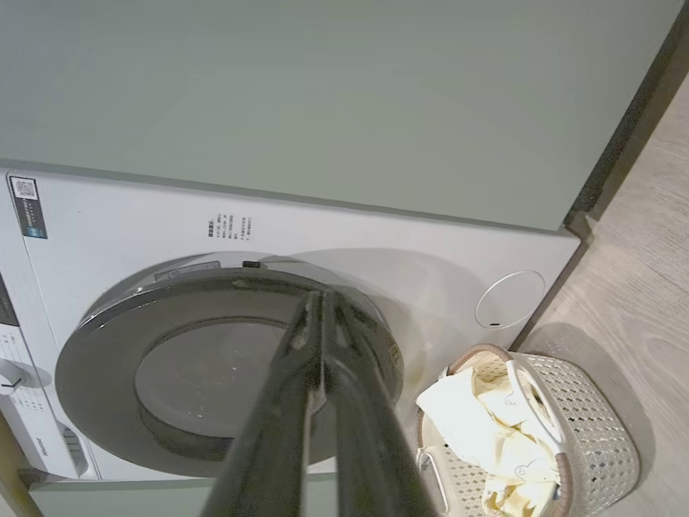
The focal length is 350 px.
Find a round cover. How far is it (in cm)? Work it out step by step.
Position in the image: (509, 299)
Edges: (474, 314), (544, 286)
Size in pixels = √((544 − 474)² + (314 − 286)²) = 75 px
Real size ≈ 11.5 cm
Depth = focal length × real size ÷ size in pixels = 350 × 11.5 ÷ 75 = 53.7 cm
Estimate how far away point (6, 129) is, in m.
0.305
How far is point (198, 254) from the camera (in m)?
0.406
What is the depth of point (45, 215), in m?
0.354
